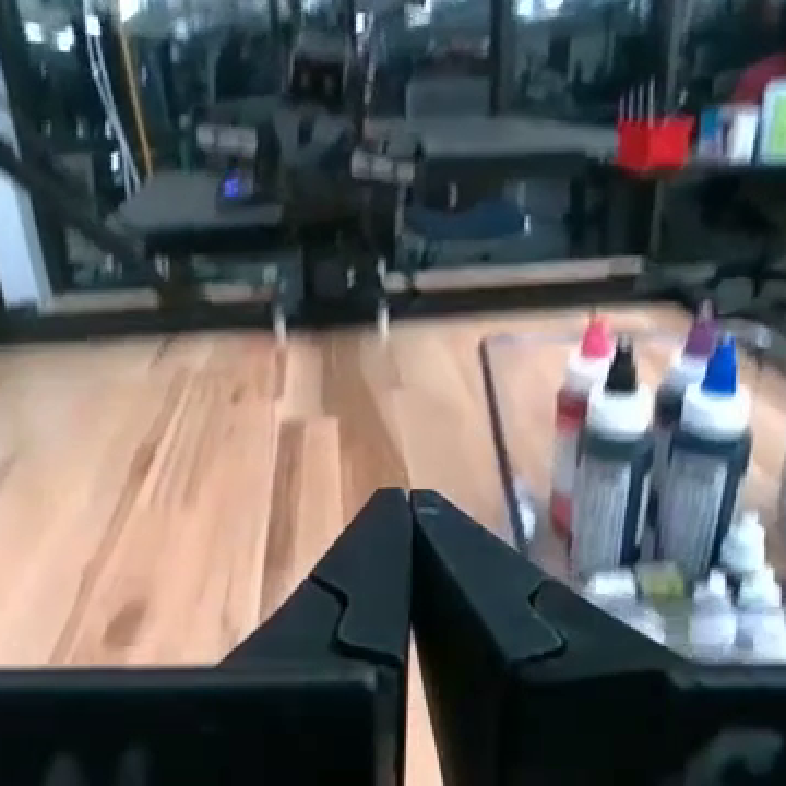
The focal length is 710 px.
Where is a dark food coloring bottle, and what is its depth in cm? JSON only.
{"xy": [612, 448], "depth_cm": 33.5}
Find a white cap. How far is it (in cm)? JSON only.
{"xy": [743, 544], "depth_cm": 32.4}
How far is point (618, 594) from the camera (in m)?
0.32
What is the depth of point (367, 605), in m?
0.07
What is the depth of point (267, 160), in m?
0.54
